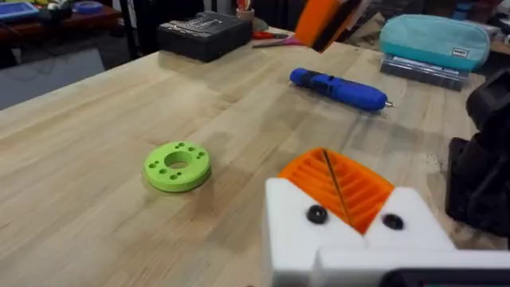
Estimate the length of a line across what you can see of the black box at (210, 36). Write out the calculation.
Physical size ≈ 26.4 cm
Endpoints: (158, 36), (251, 36)
Size in the image = 251 - 158 = 93 px
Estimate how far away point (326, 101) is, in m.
0.606
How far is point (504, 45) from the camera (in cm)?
149.7
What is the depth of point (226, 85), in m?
0.639
